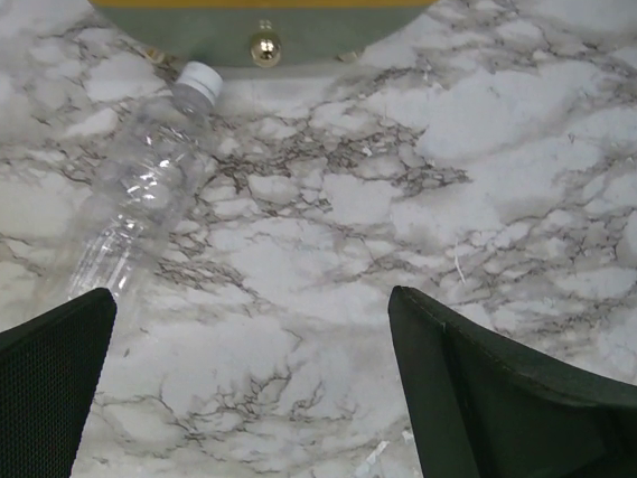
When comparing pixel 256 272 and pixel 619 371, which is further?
pixel 619 371

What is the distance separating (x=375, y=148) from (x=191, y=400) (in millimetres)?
241

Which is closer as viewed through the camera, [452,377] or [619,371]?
[452,377]

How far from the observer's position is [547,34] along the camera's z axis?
17.78 inches

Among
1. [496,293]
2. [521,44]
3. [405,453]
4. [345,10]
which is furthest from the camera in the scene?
[521,44]

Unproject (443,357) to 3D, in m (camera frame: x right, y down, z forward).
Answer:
(0.027, 0.026, 0.109)

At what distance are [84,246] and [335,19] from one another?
23.8cm

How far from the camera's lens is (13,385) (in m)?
0.085

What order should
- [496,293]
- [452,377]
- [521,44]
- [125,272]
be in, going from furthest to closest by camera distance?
[521,44], [496,293], [125,272], [452,377]

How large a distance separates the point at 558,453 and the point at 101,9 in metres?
0.316

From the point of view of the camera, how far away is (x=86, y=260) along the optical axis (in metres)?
0.341

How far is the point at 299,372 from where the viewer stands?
1.188 feet

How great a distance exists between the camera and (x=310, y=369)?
0.364 metres

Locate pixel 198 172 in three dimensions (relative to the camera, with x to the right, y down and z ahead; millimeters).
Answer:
(-93, -51, 367)

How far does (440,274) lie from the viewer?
39.7 centimetres

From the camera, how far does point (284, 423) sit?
354mm

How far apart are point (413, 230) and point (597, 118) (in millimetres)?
203

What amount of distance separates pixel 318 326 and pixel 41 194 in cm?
22.9

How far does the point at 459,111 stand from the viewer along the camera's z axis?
0.422 m

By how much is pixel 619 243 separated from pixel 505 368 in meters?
0.413

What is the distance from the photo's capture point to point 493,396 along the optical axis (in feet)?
0.287

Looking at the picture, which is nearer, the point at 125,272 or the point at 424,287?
the point at 125,272

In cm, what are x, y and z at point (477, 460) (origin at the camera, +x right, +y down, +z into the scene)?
(3.0, 4.2, 9.4)
